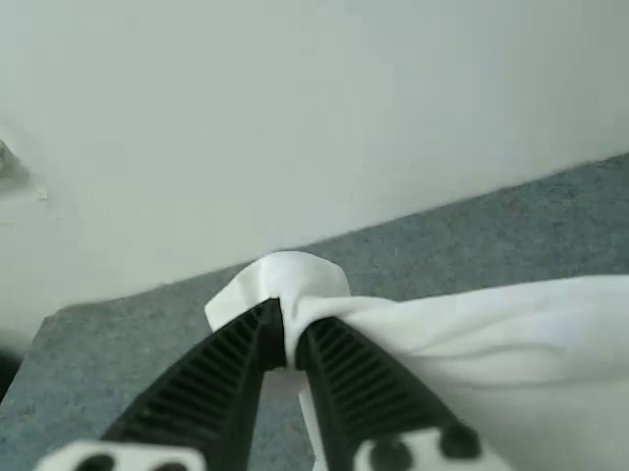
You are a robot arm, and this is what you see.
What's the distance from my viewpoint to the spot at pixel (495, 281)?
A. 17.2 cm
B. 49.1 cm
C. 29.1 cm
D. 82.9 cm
B.
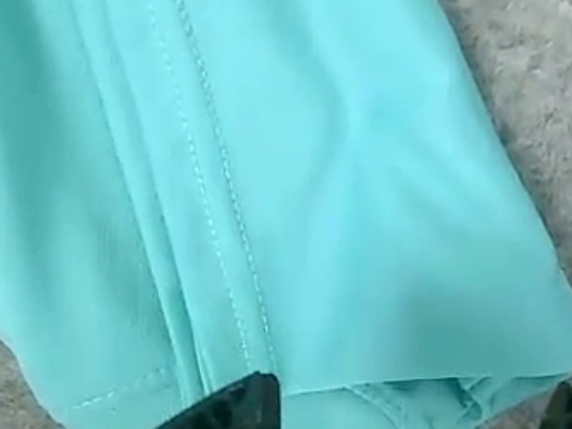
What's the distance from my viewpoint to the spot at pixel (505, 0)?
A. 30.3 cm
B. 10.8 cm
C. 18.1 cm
C.
